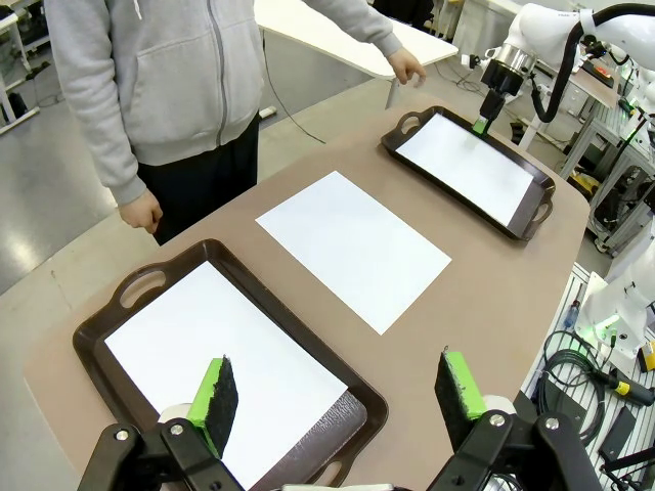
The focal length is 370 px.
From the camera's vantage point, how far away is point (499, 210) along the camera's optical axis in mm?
738

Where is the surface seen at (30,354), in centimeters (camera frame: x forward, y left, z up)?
(44.3, 47.1, -16.9)

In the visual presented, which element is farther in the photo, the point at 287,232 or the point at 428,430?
the point at 287,232

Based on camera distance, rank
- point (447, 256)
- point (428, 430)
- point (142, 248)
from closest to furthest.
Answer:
point (428, 430)
point (447, 256)
point (142, 248)

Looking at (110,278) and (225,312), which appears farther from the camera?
(110,278)

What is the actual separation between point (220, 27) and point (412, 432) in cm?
71.6

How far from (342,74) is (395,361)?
2853 mm

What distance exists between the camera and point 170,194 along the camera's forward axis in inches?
30.56

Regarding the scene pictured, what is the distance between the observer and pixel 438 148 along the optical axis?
0.835 meters

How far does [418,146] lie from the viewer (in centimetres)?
82.9

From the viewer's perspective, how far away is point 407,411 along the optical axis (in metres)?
0.478

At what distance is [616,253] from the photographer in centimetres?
196.1

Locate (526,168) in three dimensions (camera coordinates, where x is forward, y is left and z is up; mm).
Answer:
(827, -517, 206)

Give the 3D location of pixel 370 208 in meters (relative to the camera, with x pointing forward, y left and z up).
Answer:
(0.698, -0.091, 0.078)

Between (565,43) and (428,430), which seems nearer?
(428,430)

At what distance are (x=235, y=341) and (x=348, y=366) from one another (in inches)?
6.42

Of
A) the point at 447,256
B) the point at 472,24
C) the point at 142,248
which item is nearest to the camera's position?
the point at 447,256

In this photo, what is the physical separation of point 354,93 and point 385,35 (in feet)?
6.776

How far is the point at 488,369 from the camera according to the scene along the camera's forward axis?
527 mm

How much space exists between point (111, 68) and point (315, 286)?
0.502m

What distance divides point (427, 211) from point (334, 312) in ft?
0.977

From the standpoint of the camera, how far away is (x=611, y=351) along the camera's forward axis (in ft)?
2.200

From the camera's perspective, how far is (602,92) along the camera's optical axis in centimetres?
153.6
